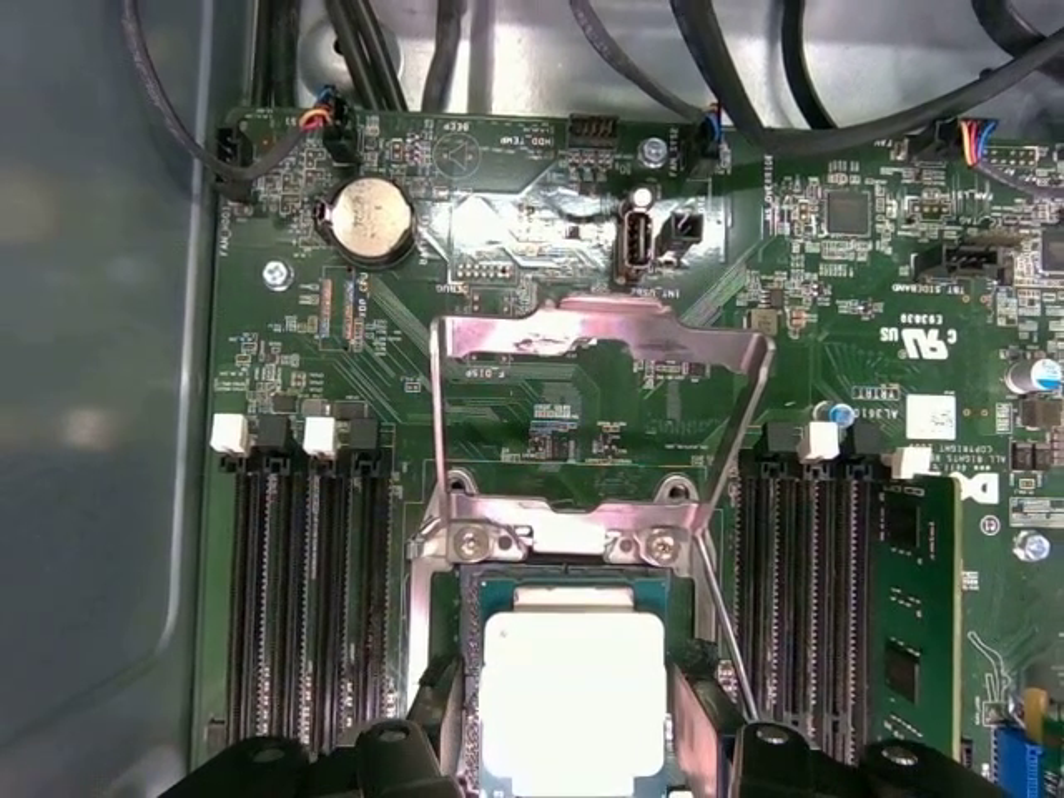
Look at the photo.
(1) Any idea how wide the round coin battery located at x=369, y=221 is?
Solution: Around 2.3 cm
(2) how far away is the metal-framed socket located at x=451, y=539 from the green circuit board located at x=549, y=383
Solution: Around 4.6 cm
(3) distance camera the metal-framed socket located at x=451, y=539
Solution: Around 15.8 cm
